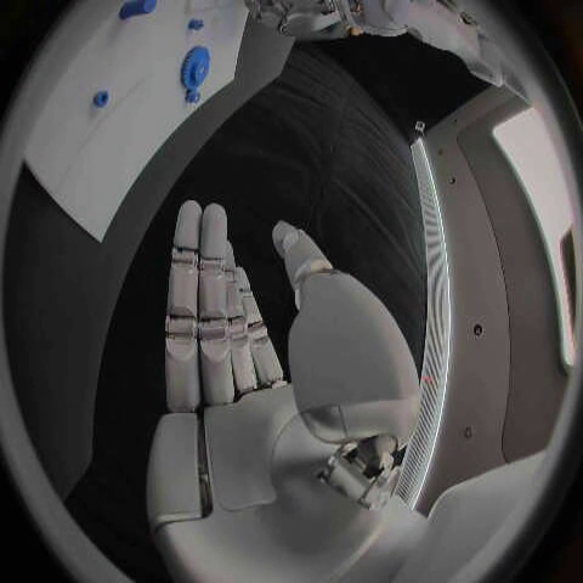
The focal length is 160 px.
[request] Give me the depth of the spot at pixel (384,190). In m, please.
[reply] 1.240 metres.
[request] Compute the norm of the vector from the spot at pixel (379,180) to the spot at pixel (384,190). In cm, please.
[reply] 8.4 centimetres.
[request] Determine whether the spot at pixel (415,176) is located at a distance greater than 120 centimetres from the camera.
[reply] Yes.
